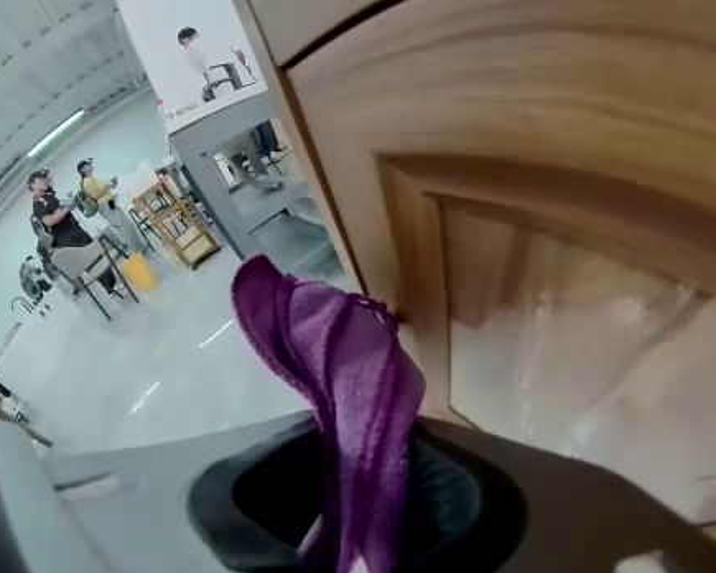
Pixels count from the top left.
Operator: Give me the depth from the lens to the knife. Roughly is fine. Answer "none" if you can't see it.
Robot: none
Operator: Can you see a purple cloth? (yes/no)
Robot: yes
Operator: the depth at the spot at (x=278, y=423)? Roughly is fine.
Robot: 9 cm
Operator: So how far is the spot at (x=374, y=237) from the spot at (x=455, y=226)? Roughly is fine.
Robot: 4 cm
